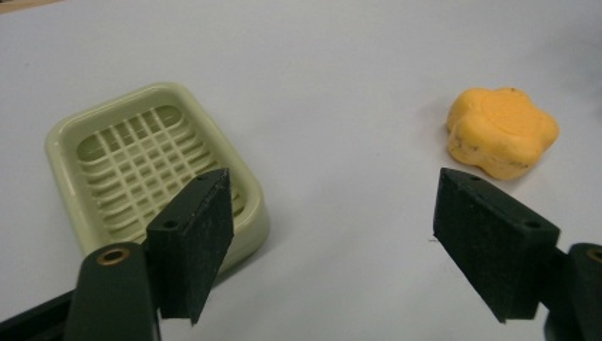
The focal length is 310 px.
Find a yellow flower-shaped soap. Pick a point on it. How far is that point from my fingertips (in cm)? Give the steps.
Where the fingertips would meet: at (329, 188), depth ≈ 11.2 cm
Yellow flower-shaped soap: at (503, 131), depth ≈ 18.2 cm
Forward = object depth - fingertip depth = 18.2 - 11.2 = 7.0 cm
Right of the fingertips ≈ 11.1 cm
Down from the fingertips ≈ -3.0 cm
Distance = √(forward² + right² + down²) = √(7.0² + 11.1² + (-3.0)²) = 13.5 cm
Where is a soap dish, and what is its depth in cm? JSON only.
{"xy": [128, 149], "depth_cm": 18.7}
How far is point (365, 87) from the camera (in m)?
0.249
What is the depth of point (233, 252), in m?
0.155
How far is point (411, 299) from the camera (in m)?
0.160
